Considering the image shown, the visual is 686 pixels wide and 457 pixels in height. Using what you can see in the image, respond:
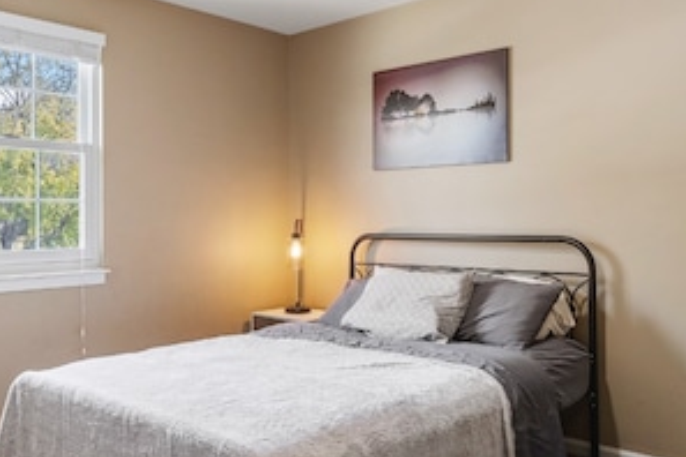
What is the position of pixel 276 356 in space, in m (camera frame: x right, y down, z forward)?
(-0.29, 0.55, 2.87)

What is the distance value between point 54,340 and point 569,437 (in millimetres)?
2761

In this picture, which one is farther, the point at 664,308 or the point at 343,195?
the point at 343,195

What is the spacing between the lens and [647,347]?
3298 mm

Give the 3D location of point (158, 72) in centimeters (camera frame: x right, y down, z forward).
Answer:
(-111, -93, 400)

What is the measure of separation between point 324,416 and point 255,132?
285cm

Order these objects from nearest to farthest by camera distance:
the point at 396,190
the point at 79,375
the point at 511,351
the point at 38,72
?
the point at 79,375 < the point at 511,351 < the point at 38,72 < the point at 396,190

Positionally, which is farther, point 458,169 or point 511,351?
point 458,169

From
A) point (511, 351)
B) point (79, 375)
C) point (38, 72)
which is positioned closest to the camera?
point (79, 375)

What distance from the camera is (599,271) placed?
135 inches

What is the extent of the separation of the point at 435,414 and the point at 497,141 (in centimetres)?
194

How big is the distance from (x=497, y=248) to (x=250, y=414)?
211 cm

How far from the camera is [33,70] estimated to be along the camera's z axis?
11.5ft

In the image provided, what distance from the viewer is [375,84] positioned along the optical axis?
4304 millimetres

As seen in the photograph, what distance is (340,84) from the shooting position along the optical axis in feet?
14.8

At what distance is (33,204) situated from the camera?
351 centimetres

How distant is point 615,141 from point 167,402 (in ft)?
8.07

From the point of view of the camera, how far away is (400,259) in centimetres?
421

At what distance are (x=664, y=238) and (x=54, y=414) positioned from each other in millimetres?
2757

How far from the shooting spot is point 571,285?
351 centimetres

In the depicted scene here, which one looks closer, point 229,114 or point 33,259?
point 33,259

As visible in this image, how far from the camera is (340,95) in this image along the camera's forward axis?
4.53 m

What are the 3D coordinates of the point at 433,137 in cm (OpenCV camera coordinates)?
(52, -54, 402)
